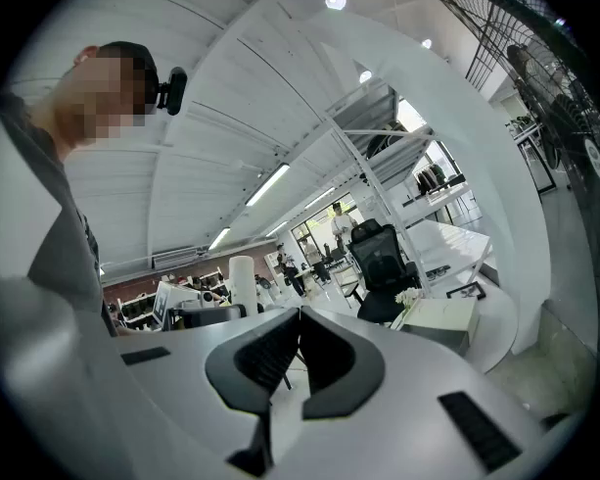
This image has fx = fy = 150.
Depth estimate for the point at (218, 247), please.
about 4.79 metres
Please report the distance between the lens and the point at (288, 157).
about 2.56 metres
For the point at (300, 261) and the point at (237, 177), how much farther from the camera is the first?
about 2.33 metres
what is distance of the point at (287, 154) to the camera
about 2.55 metres
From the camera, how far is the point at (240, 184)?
about 2.76 metres
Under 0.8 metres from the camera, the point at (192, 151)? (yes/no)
no
